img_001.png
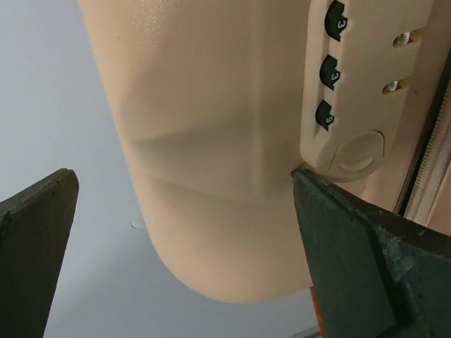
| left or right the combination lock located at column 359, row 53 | right |
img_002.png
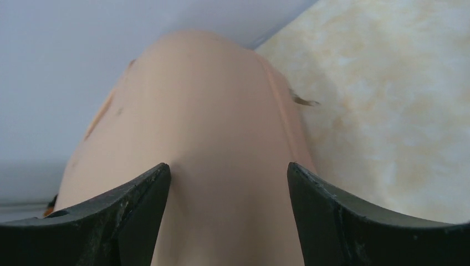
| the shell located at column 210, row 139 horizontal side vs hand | left |
